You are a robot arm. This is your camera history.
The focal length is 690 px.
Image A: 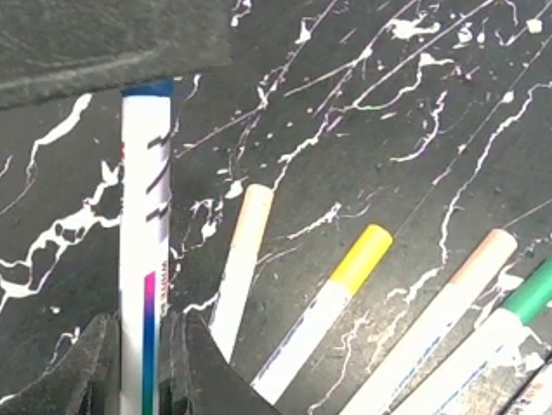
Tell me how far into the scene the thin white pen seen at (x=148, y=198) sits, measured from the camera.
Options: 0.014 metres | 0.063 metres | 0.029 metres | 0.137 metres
0.137 metres
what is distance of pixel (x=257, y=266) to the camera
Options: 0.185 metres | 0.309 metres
0.309 metres
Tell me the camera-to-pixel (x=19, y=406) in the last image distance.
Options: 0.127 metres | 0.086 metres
0.086 metres
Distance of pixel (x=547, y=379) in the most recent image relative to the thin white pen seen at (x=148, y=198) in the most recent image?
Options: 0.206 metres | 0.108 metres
0.206 metres
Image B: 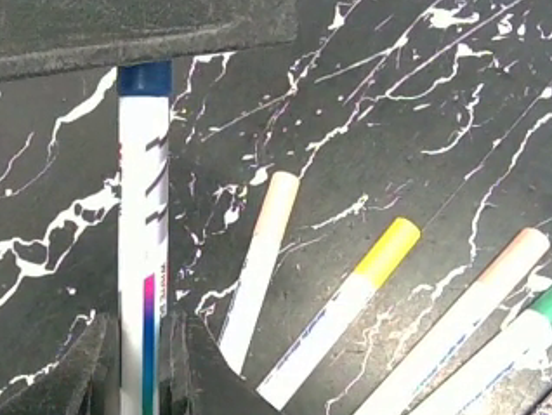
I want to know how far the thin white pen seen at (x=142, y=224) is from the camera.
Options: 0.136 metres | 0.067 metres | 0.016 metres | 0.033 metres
0.136 metres
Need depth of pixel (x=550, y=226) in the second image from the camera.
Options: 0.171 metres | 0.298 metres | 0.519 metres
0.298 metres
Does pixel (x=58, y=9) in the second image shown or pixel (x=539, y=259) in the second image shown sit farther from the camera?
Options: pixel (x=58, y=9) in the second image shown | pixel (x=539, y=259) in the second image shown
pixel (x=539, y=259) in the second image shown
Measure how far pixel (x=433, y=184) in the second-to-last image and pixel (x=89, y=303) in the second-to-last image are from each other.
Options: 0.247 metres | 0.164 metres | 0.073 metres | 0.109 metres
0.164 metres
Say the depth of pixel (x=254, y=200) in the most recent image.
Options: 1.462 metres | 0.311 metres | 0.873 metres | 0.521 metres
0.311 metres
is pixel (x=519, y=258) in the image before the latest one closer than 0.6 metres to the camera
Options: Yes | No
Yes
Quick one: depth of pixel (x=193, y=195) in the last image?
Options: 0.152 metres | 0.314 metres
0.314 metres
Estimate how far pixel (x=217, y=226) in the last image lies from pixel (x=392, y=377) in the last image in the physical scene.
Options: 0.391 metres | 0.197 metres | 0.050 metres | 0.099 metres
0.099 metres
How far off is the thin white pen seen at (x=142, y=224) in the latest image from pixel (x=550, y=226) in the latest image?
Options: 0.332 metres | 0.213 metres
0.213 metres
